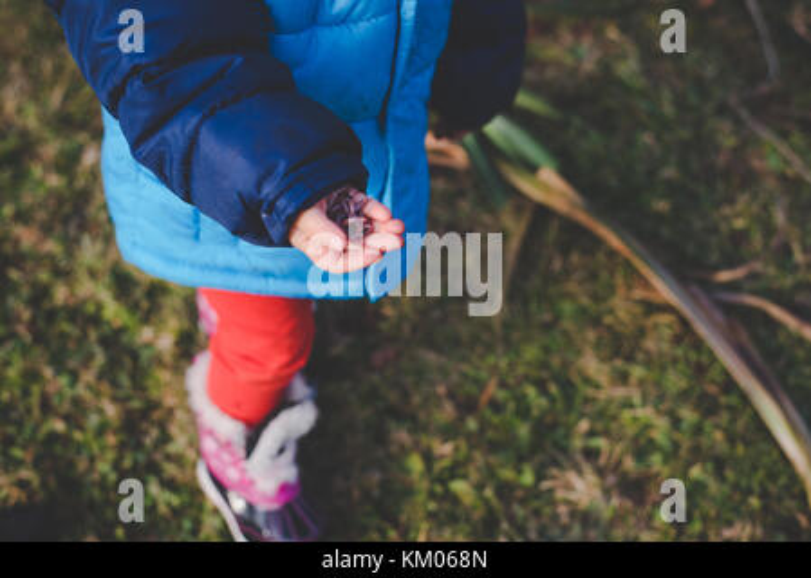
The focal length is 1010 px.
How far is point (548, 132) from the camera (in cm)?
116.3
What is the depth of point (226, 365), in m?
0.849
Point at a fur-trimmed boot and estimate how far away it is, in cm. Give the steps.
Position in the image: (255, 463)
Edge pixels: (208, 353), (284, 540)
Size in the image = sqrt((284 - 208)^2 + (540 - 353)^2) = 202 px
Actual size ≈ 18.0 cm
Depth = focal length * actual size / size in the image = 1010 * 18.0 / 202 = 90.0 cm
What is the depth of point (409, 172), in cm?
75.3
